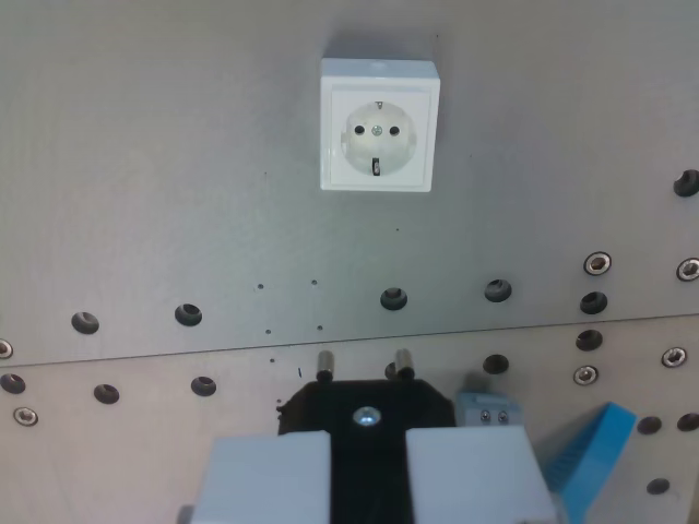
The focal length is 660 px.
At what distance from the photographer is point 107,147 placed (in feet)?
1.304

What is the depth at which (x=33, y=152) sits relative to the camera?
0.398 metres

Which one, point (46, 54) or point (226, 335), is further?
point (226, 335)

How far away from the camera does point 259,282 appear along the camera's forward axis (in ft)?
1.443

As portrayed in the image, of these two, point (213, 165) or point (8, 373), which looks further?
point (8, 373)

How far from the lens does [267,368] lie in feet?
1.547

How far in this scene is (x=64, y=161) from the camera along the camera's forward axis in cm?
40.1

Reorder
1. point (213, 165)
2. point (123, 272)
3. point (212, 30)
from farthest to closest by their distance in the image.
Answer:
1. point (123, 272)
2. point (213, 165)
3. point (212, 30)

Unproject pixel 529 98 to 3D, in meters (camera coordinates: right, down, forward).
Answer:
(0.100, -0.099, 0.386)

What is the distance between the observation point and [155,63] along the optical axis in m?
0.375

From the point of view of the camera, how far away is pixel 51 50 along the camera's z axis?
372mm

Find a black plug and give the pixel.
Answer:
(367, 413)

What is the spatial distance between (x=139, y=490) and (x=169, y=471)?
34mm

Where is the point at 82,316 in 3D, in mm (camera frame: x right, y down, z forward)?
(-186, 32, 451)

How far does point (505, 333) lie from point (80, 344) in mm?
295

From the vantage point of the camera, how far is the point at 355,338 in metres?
0.461

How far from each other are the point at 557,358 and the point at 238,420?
0.236m

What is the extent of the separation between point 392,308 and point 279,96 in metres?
0.159
